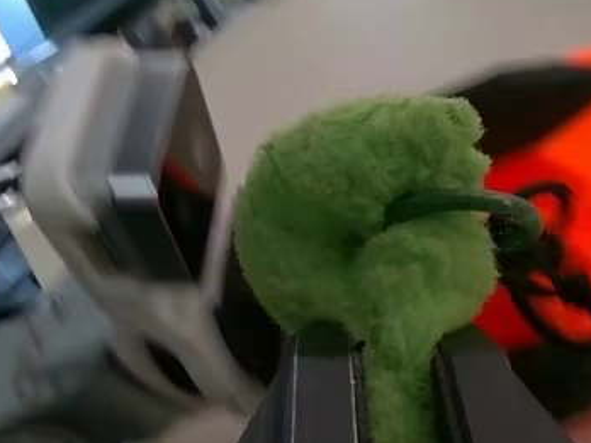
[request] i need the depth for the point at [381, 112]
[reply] In camera coordinates, the point at [381, 112] has a depth of 9.3 cm.
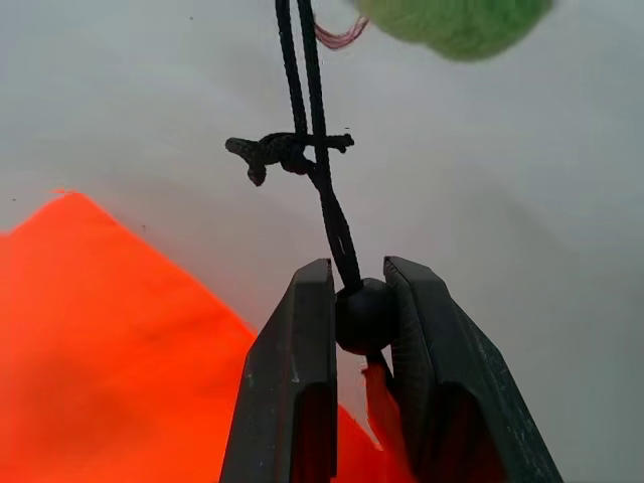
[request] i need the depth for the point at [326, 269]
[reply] In camera coordinates, the point at [326, 269] has a depth of 9.0 cm.
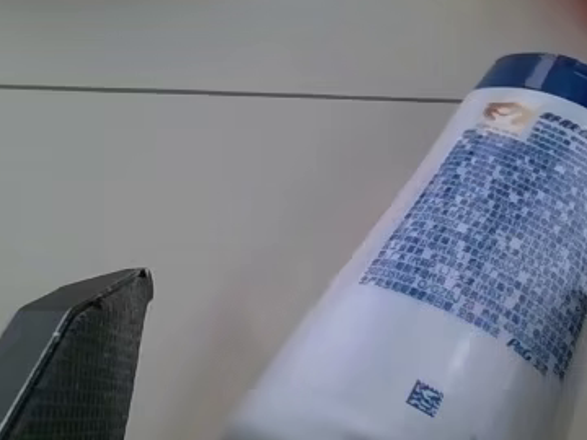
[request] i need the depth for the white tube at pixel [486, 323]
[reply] In camera coordinates, the white tube at pixel [486, 323] has a depth of 10.0 cm.
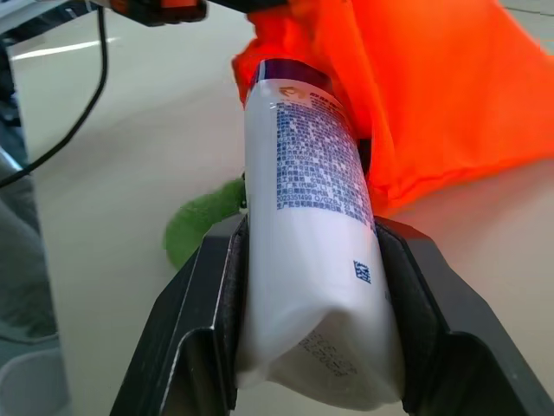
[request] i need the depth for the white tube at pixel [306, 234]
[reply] In camera coordinates, the white tube at pixel [306, 234] has a depth of 6.6 cm.
